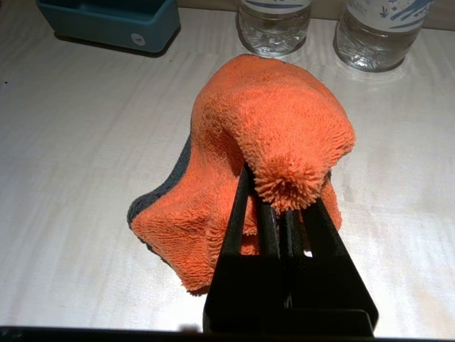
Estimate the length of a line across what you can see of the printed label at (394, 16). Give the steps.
Physical span ≈ 5.1 cm
Edges: (353, 16), (425, 16)
Apparent span = 425 - 353 = 72 px
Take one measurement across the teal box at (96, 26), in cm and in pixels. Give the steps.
Physical span ≈ 11.9 cm
Edges: (51, 26), (179, 26)
Apparent span = 179 - 51 = 128 px
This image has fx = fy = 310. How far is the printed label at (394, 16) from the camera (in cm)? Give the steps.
Depth = focal length * physical span / apparent span = 310 * 5.1 / 72 = 22.0 cm
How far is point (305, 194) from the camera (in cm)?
9.9
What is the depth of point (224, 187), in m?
0.138
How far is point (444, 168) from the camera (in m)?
0.214
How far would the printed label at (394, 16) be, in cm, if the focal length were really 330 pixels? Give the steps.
Depth = focal length * physical span / apparent span = 330 * 5.1 / 72 = 23.4 cm
